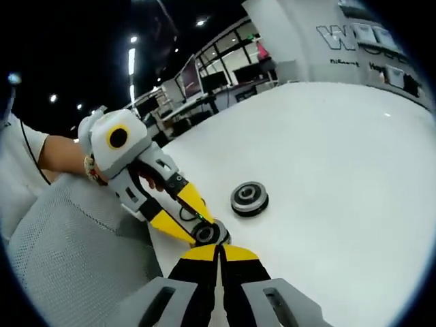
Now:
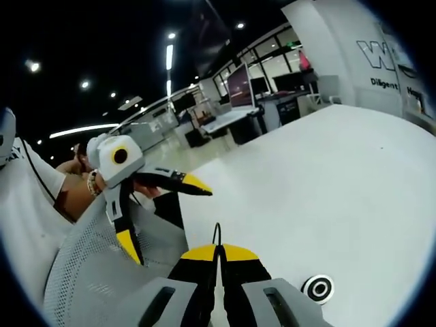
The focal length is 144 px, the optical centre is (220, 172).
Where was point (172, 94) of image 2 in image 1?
[136, 99]
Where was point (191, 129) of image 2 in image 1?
[157, 131]
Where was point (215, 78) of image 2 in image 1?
[177, 78]
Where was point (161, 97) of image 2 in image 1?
[125, 104]
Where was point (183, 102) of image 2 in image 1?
[146, 105]
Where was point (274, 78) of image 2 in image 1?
[234, 71]
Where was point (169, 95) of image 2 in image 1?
[133, 100]
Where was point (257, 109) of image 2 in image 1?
[207, 94]
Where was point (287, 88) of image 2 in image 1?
[247, 79]
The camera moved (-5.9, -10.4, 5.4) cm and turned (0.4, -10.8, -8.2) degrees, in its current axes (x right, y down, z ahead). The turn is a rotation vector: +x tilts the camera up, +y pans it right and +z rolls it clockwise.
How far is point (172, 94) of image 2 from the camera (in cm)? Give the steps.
In image 1: (136, 99)
Lens distortion: too large to triangulate
Depth ≈ 452.4 cm
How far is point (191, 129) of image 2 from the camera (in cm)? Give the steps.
In image 1: (157, 131)
Lens distortion: too large to triangulate
Depth ≈ 357.7 cm
